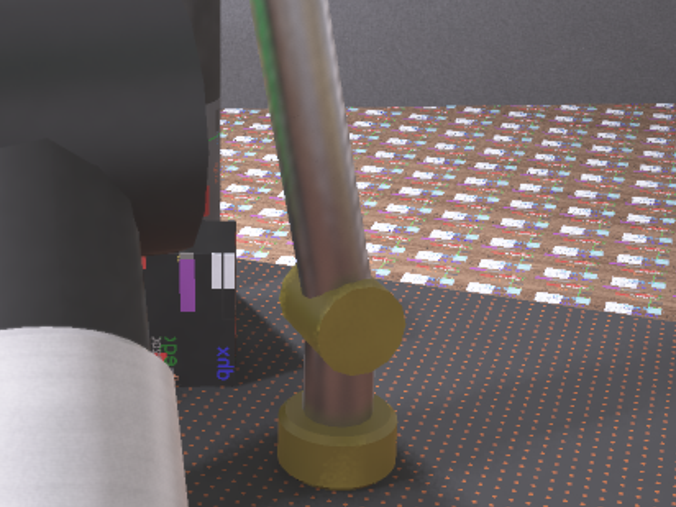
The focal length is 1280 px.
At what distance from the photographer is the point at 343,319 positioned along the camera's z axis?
2.337 ft

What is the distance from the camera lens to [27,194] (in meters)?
0.278

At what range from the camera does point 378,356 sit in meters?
0.731

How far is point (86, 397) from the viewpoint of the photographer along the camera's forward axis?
0.835 ft

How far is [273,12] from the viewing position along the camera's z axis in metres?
0.647

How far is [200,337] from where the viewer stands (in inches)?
33.41

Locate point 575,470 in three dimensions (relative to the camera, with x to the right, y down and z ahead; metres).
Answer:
(0.140, 0.128, 0.785)

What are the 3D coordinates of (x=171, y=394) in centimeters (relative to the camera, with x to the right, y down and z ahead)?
(-3.6, 3.1, 27.9)

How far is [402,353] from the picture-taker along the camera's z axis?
921mm

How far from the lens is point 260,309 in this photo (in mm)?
983

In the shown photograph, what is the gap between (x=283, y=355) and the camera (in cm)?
91.1
